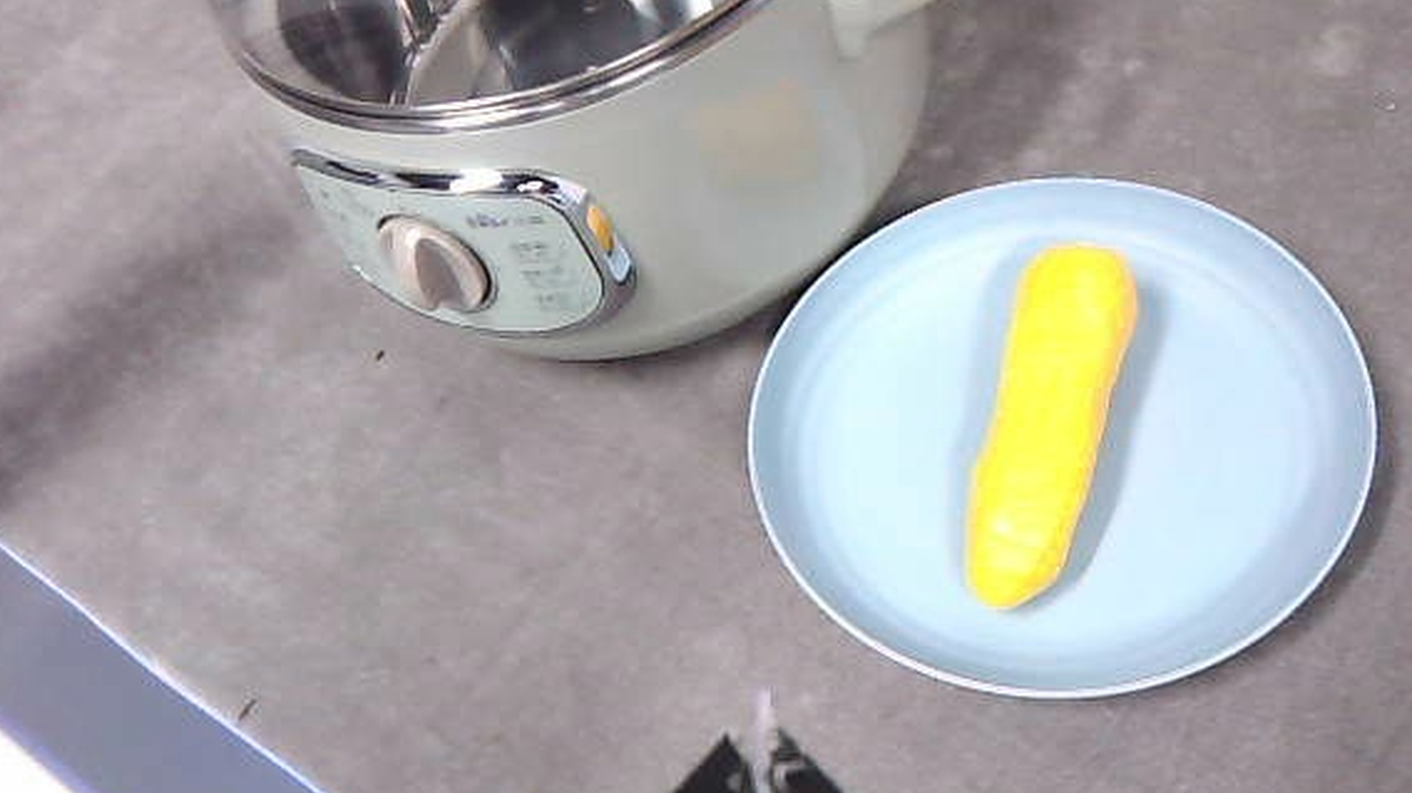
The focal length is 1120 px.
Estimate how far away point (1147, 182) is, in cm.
43.2
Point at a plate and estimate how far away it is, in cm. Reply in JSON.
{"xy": [1261, 426], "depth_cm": 37.2}
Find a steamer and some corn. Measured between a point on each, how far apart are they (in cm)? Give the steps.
Steamer: pixel (568, 137), depth ≈ 33.2 cm
Corn: pixel (1055, 413), depth ≈ 35.7 cm
Difference in the image plane ≈ 17.0 cm
Depth difference = 35.7 − 33.2 = 2.5 cm
Total distance = √(difference in the image plane² + depth difference²) = √(17.0² + 2.5²) = 17.2 cm
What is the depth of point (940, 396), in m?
0.403
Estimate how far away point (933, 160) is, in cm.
46.0
